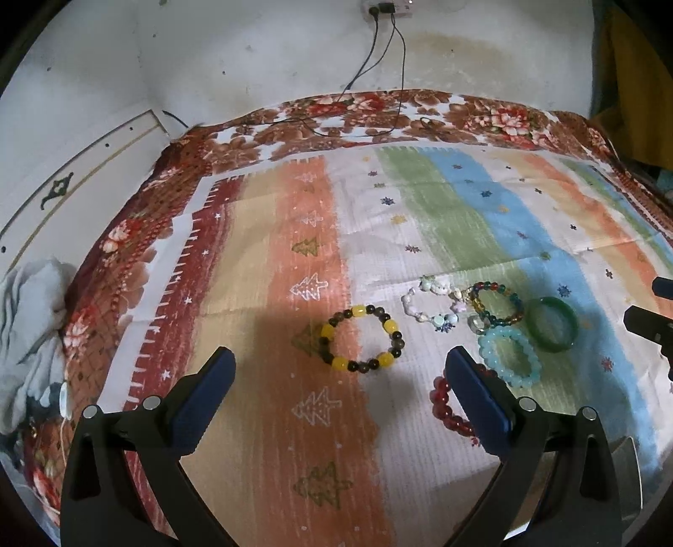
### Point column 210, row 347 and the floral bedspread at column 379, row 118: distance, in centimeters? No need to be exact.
78 centimeters.

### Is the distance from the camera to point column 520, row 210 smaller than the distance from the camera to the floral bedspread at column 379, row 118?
Yes.

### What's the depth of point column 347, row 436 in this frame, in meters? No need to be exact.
0.18 meters.

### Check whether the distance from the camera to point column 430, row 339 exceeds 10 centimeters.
Yes.

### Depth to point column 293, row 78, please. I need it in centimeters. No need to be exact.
75 centimeters.

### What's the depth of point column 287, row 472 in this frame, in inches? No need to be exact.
6 inches.

